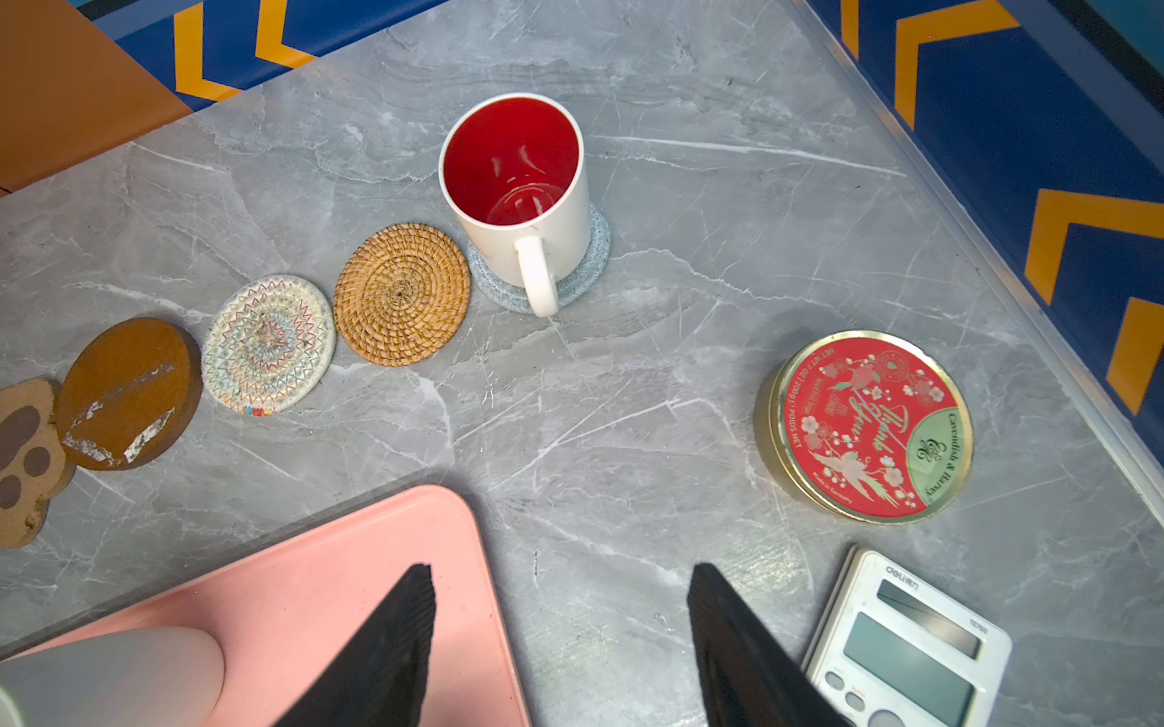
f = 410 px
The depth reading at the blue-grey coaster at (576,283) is 0.294 m.
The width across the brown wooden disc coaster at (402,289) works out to 0.106 m.
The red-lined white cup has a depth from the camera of 0.281 m.
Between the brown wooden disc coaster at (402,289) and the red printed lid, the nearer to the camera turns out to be the red printed lid.
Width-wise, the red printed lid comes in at 0.097 m.
